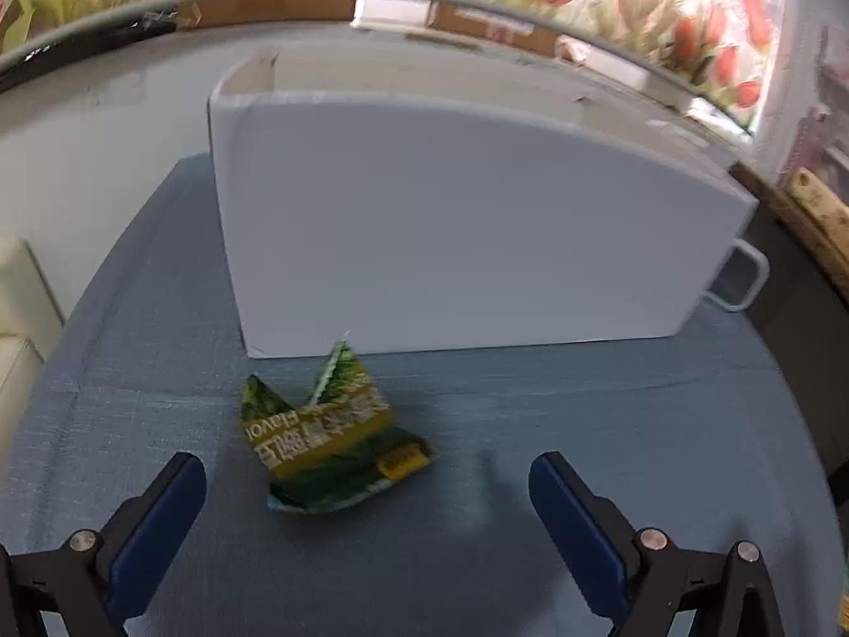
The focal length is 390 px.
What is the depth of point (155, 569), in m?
0.072
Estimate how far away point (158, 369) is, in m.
0.172
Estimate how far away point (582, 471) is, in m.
0.156
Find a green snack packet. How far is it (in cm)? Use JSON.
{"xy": [339, 448], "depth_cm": 13.2}
